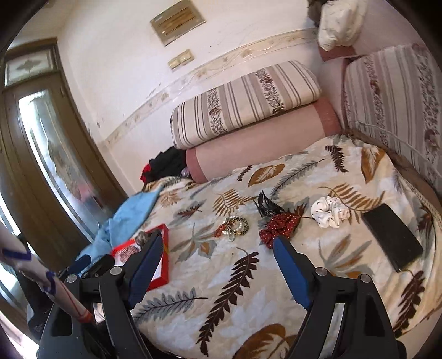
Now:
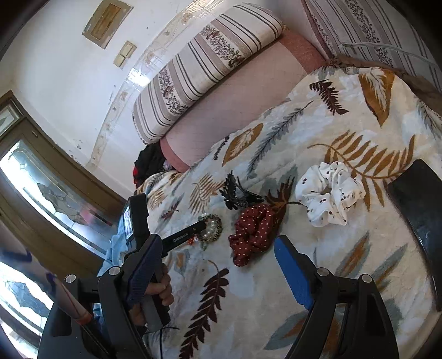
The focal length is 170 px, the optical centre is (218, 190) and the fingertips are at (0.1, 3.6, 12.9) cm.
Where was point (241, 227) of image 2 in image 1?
[272, 224]
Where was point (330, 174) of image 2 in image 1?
[331, 202]
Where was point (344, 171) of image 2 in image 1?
[339, 202]
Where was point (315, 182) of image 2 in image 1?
[323, 205]
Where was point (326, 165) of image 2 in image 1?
[330, 197]
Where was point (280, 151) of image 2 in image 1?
[298, 186]
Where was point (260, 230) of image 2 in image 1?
[288, 226]
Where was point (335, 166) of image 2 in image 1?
[335, 199]
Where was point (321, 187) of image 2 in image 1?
[326, 208]
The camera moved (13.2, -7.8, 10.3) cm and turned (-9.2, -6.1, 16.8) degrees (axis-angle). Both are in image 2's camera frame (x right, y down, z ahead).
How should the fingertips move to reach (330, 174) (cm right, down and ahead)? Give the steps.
Same point in image 1: (331, 202)
Lens distortion: too large to triangulate
Depth by eye ≈ 17.0 cm
Right of the camera ≈ 13.4 cm
Down from the camera ≈ -1.9 cm
Offset = (right, down, depth) − fingertips = (13.4, -1.9, 17.0) − (0.1, 3.6, 12.9) = (13.3, -5.5, 4.1) cm
Between the fingers? no
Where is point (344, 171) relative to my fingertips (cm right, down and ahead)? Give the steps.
Same point in image 1: (339, 202)
Lens distortion: too large to triangulate
Depth by eye ≈ 16.5 cm
Right of the camera ≈ 15.4 cm
Down from the camera ≈ -2.4 cm
Offset = (right, down, depth) − fingertips = (15.4, -2.4, 16.5) − (0.1, 3.6, 12.9) = (15.3, -6.0, 3.6) cm
Between the fingers? no
